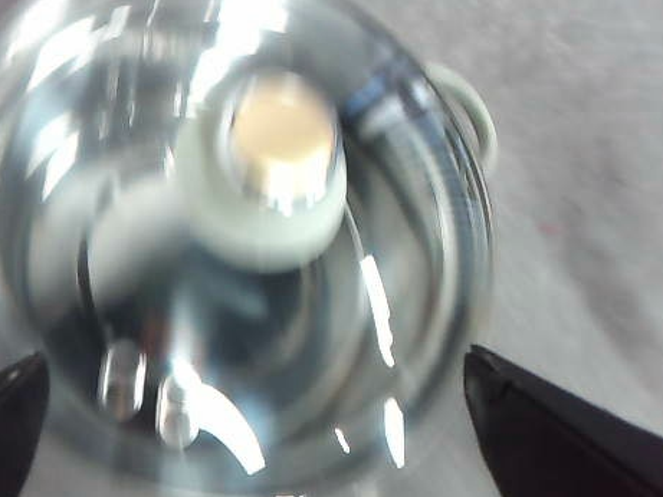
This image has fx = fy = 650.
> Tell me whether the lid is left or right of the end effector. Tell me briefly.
Left, I think.
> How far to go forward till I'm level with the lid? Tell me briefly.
Estimated 12.7 centimetres.
